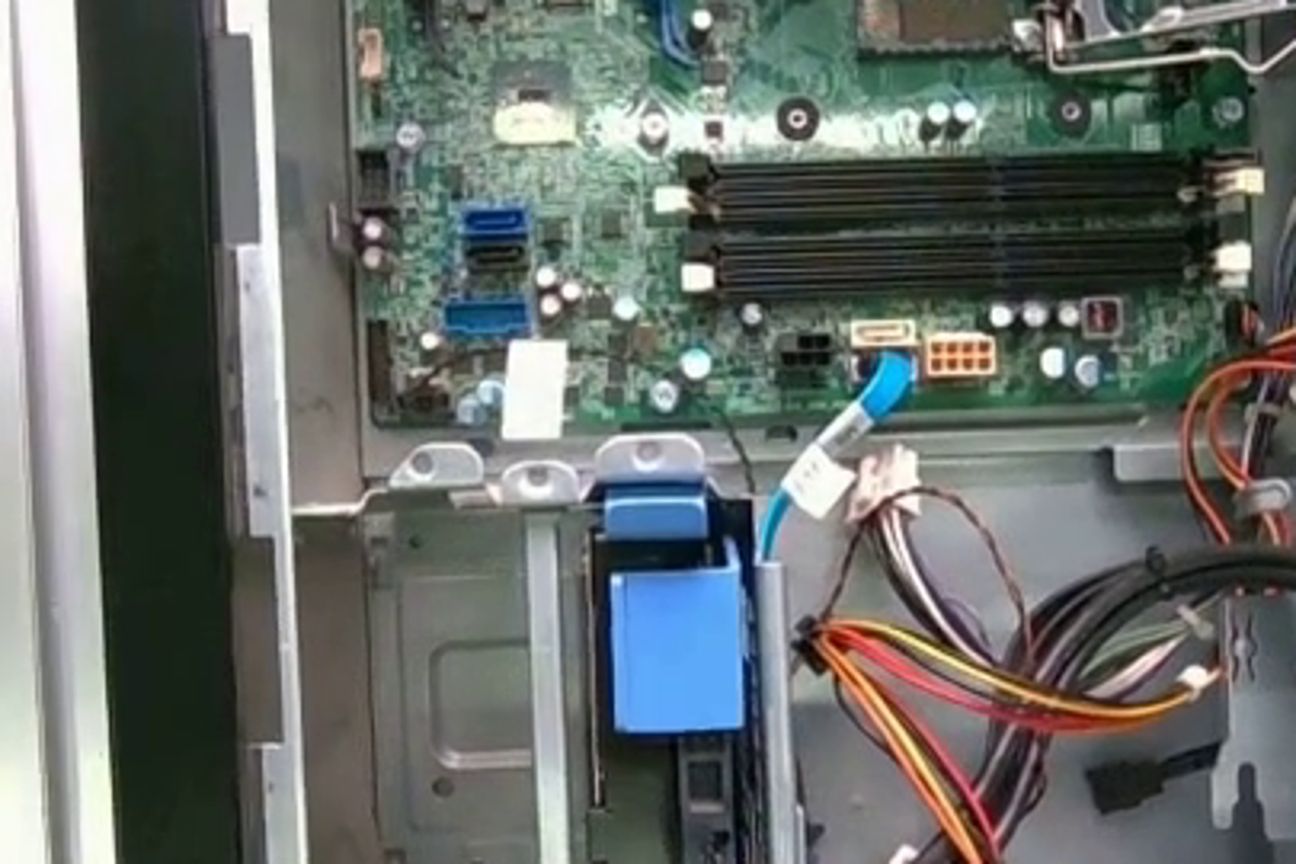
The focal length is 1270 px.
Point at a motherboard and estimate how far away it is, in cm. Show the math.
Position in the image: (718, 113)
Edge pixels: (352, 82), (1245, 75)
Apparent size = √((1245 - 352)² + (82 - 75)²) = 893 px
True size ≈ 24.3 cm
Distance = focal length × true size / apparent size = 1270 × 24.3 / 893 = 34.6 cm
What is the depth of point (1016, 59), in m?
0.34
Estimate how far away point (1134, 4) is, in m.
0.34
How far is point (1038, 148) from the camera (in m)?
0.34
